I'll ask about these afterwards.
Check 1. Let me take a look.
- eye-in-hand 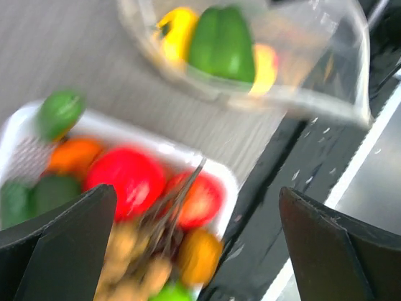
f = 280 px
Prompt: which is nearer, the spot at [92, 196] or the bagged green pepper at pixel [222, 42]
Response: spot at [92, 196]

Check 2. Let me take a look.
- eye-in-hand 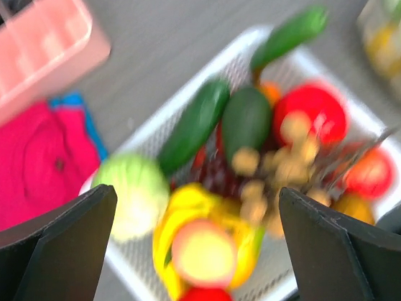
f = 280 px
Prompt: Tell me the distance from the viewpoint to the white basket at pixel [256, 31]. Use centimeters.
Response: 34.1

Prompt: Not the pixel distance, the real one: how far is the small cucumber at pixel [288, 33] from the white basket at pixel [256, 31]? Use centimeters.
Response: 6.2

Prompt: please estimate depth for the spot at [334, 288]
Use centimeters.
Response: 8.7

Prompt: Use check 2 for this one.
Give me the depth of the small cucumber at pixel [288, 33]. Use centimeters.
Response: 29.0

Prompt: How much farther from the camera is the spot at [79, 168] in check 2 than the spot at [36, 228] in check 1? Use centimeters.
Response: 37.5

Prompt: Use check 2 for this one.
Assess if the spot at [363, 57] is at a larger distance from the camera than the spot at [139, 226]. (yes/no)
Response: Yes.

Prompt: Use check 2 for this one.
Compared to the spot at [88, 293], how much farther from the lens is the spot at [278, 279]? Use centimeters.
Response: 22.3

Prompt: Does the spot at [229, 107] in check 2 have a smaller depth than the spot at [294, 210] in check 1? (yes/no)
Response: No.

